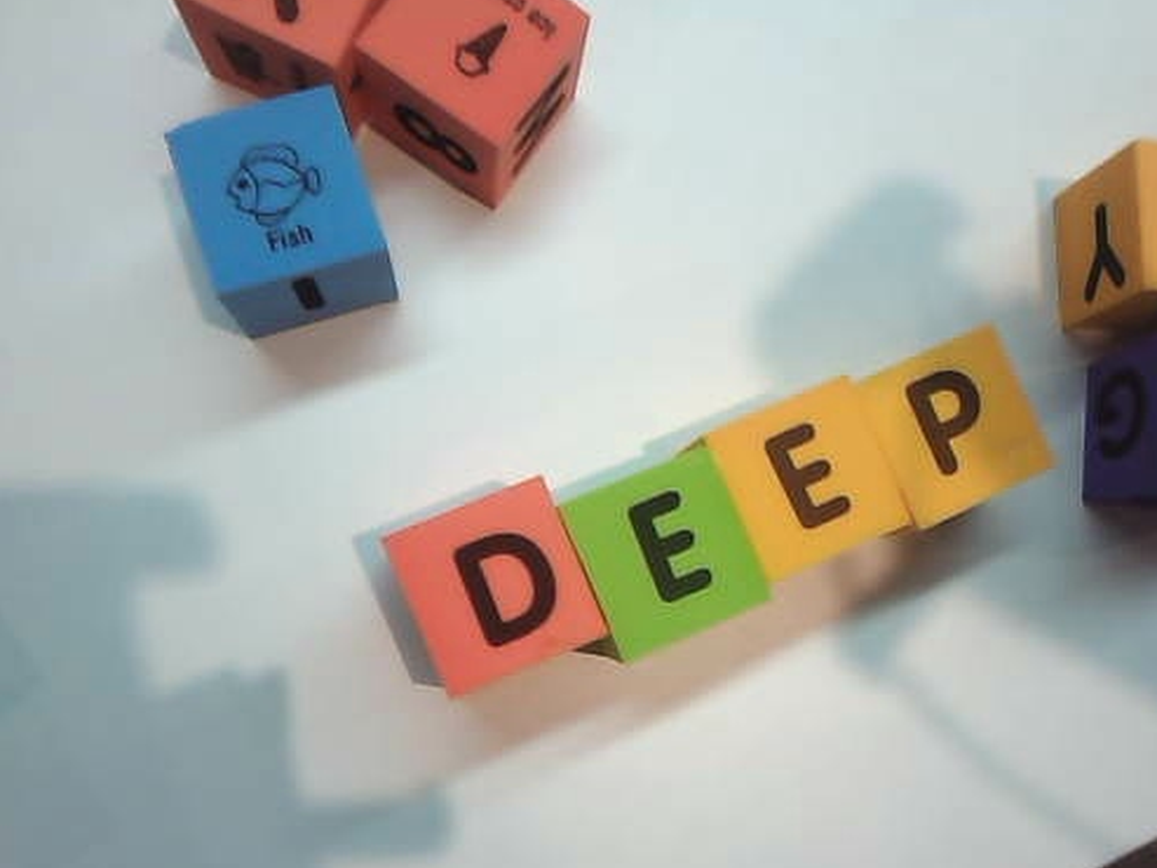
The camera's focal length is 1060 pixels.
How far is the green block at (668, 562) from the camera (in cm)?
31.1
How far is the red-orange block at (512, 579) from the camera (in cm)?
30.0
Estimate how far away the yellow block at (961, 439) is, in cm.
33.1
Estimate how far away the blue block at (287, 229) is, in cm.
30.9
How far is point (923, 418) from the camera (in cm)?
33.0
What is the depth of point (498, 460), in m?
0.359
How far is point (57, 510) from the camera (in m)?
0.337
